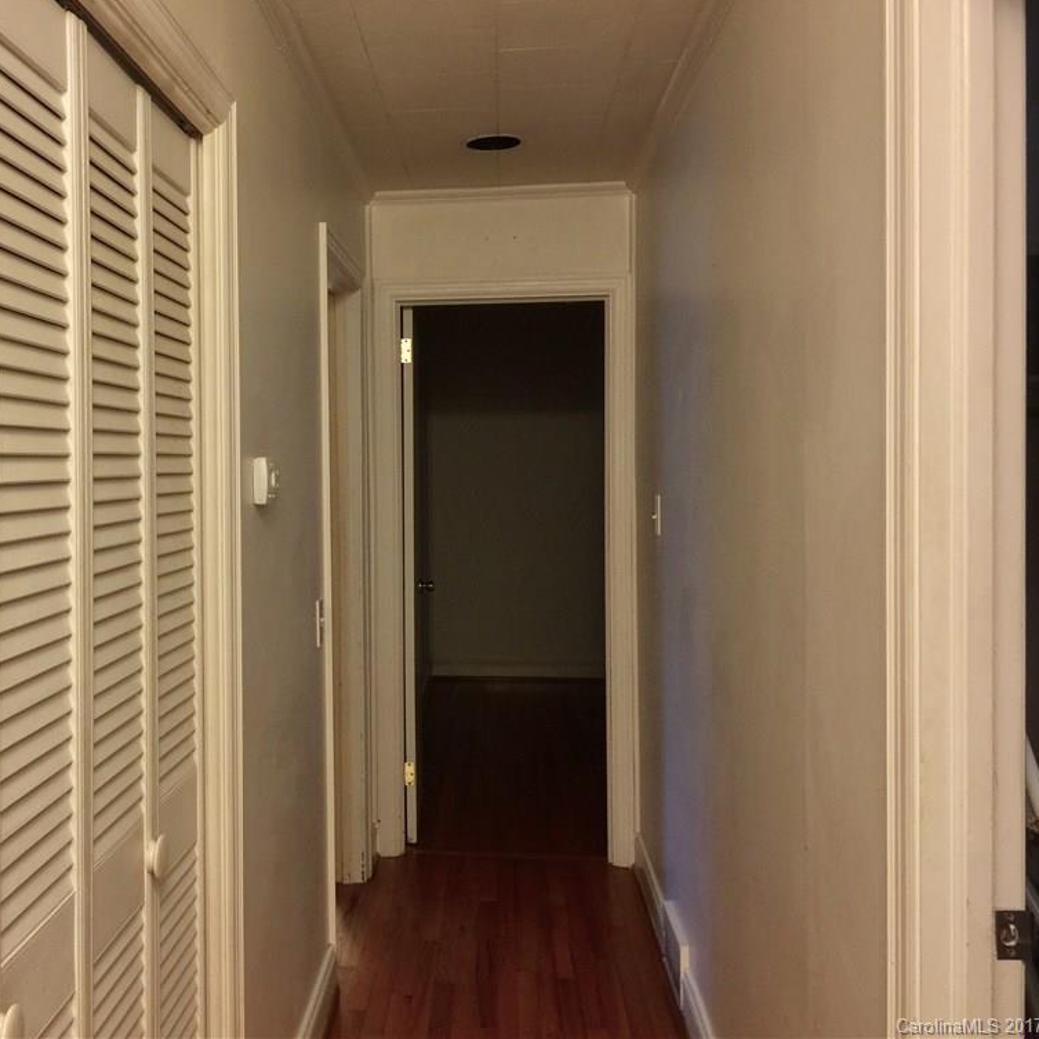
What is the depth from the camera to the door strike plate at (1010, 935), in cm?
133.8
